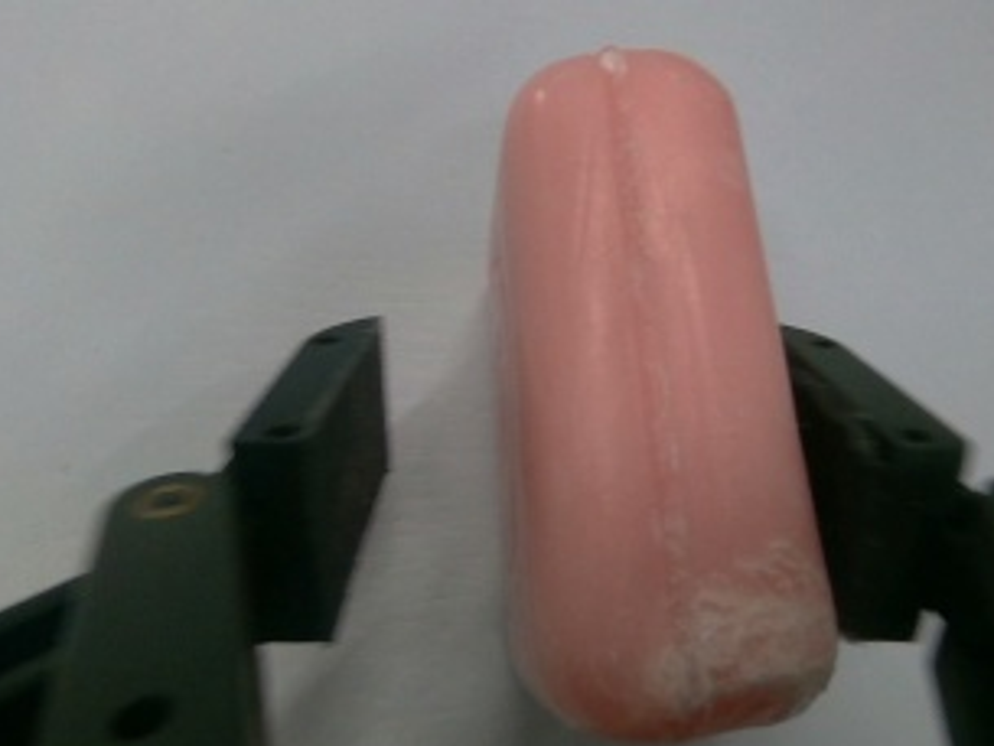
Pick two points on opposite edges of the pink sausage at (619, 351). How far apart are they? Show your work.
Actual size ≈ 7.6 cm
Edge pixels: (563, 62), (693, 734)
Size in the image = √((693 − 563)² + (734 − 62)²) = 684 px
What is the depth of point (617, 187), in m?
0.080
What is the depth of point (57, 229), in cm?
13.1
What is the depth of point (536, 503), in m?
0.073
